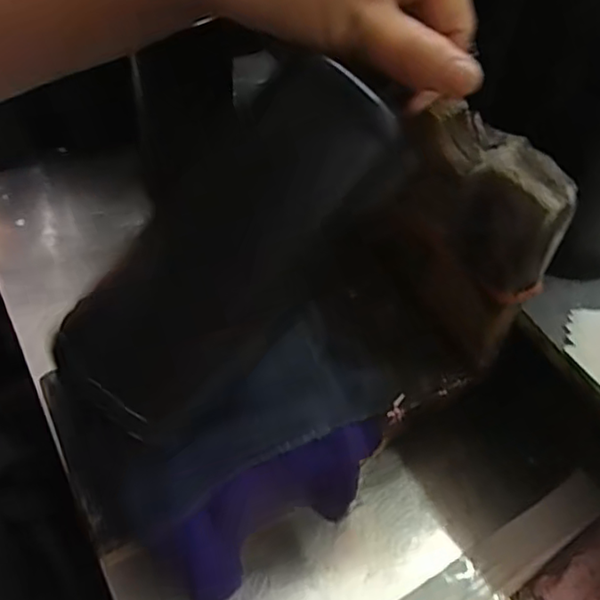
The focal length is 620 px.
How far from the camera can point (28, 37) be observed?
297 millimetres

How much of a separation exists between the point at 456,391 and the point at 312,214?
0.520 feet

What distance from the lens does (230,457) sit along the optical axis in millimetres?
291

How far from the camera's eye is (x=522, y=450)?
1.363ft

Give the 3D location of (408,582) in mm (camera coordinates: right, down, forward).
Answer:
(63, 165, 362)

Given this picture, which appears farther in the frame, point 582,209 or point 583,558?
point 583,558

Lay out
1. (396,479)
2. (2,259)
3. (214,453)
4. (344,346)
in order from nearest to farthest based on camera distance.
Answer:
(214,453) < (344,346) < (396,479) < (2,259)

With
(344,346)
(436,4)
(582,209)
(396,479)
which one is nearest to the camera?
(436,4)

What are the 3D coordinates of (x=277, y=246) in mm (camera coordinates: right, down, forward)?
(-10, -24, 282)

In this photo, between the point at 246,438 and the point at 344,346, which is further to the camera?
the point at 344,346

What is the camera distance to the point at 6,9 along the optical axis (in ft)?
0.951

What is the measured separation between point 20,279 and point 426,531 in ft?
1.158

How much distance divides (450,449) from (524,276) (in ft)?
0.537

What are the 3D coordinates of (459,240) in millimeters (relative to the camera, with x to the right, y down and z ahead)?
(83, -31, 322)

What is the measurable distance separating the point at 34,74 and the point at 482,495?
355 millimetres

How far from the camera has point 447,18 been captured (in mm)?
267

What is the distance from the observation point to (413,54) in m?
0.249

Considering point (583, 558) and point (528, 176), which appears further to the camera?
point (583, 558)

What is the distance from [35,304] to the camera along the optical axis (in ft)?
1.559

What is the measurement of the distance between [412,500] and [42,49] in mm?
329

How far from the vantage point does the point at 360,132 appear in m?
0.259

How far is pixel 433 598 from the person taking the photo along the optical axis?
1.169ft

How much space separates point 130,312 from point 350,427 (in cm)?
12.3
